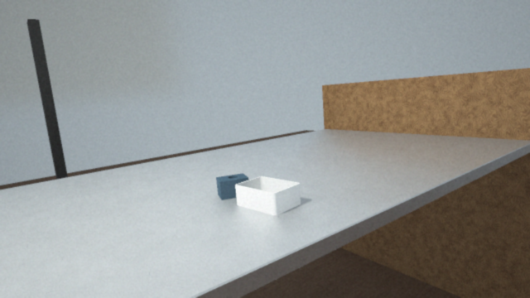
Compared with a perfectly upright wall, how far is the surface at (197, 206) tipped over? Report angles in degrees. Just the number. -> 90
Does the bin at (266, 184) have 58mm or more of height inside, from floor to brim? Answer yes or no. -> No.
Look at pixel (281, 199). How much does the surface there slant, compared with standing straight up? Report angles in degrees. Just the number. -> 0
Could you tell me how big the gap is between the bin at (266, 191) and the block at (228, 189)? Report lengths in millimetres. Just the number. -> 21
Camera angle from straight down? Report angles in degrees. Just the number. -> 80
